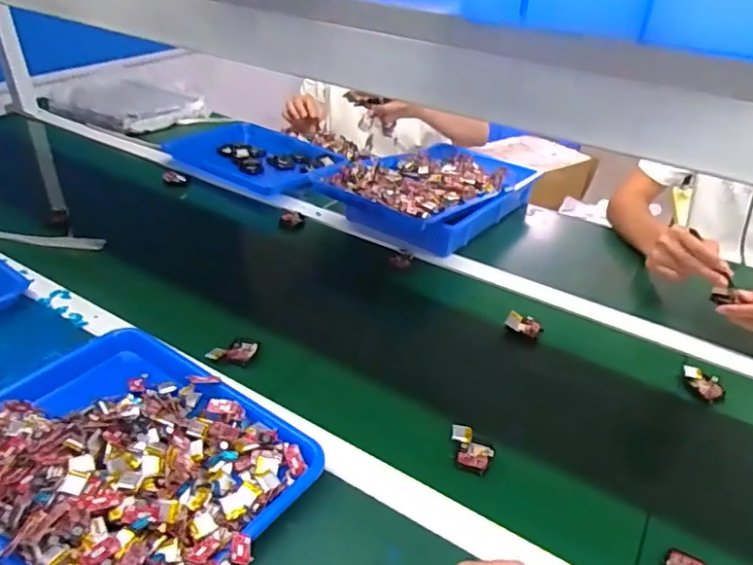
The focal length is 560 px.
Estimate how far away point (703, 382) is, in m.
0.70
